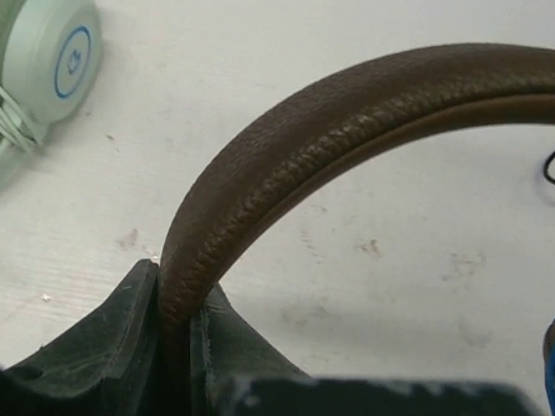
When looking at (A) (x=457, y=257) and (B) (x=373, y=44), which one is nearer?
(A) (x=457, y=257)

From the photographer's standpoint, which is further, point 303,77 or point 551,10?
point 551,10

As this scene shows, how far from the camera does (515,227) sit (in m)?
0.431

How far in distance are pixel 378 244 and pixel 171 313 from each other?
324mm

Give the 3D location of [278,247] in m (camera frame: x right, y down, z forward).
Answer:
(-0.001, 0.029, 0.397)

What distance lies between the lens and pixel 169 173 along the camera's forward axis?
1.307 feet

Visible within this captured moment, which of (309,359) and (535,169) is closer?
(309,359)

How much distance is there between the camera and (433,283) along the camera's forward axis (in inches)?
16.09

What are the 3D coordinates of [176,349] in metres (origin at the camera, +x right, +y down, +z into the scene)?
(-0.019, 0.026, 0.098)

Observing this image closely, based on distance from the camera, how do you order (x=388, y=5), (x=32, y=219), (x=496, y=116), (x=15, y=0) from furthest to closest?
(x=388, y=5), (x=32, y=219), (x=15, y=0), (x=496, y=116)

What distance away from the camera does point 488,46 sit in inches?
4.08

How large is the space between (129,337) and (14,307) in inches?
12.33

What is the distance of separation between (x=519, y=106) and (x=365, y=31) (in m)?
0.381

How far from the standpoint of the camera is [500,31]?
18.87 inches

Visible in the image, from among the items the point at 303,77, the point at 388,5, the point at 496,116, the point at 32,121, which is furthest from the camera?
the point at 388,5

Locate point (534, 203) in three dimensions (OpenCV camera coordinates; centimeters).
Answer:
(19.2, -0.4, 43.9)

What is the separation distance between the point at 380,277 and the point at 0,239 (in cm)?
27.7

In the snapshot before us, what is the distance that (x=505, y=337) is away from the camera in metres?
0.406

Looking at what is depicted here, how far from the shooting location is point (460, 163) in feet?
1.440

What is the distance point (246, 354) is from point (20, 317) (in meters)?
0.325

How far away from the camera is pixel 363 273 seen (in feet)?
1.319

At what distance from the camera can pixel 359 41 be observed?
0.456m

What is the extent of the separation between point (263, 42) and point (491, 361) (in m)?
0.293
